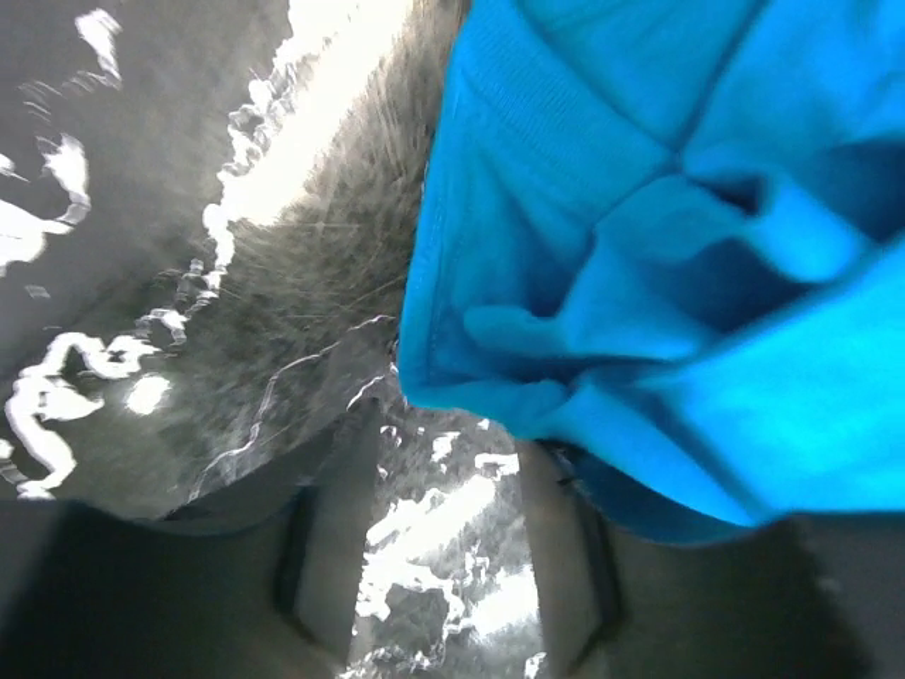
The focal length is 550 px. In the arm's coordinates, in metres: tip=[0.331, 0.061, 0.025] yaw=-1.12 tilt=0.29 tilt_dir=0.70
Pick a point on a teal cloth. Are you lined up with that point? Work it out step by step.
Teal cloth: at (658, 272)
Where the gripper would land: (447, 414)
Error right in the picture ≈ 0.045 m
Error up in the picture ≈ 0.047 m
Picture right, in the arm's axes = (cos(yaw), sin(yaw)) = (cos(-1.12), sin(-1.12)) = (0.436, -0.900)
Picture up, in the arm's axes = (-sin(yaw), cos(yaw)) = (0.900, 0.436)
Move = error right × picture right + error up × picture up = 0.045 × (0.436, -0.900) + 0.047 × (0.900, 0.436) = (0.062, -0.020) m
Target = tip + move = (0.331, 0.061) + (0.062, -0.020) = (0.393, 0.041) m
Distance to move = √(0.062² + (-0.020)²) = 0.065 m
Lined up (within 0.02 m)? 0.065 ≥ 0.02, so no
